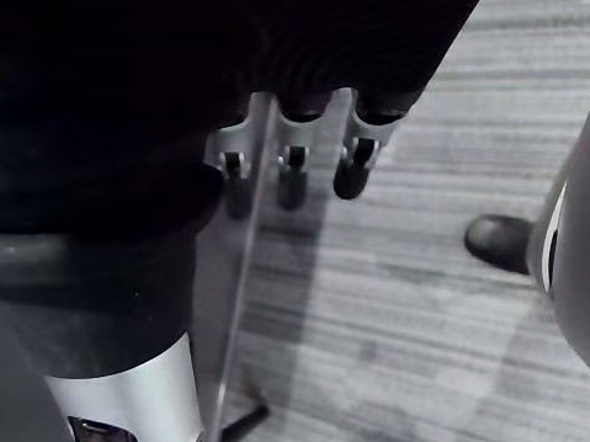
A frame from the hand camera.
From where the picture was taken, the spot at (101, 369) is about 0.076 metres away.
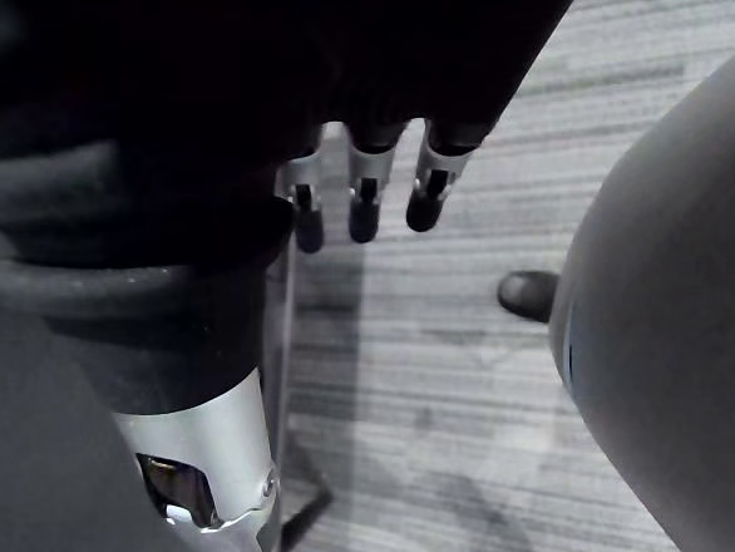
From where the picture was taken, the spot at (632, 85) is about 0.505 metres away.
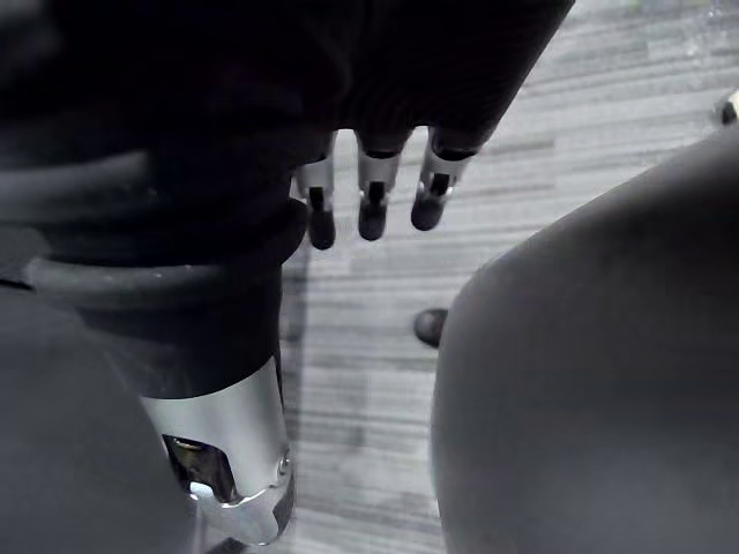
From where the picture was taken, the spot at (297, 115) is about 0.050 metres away.
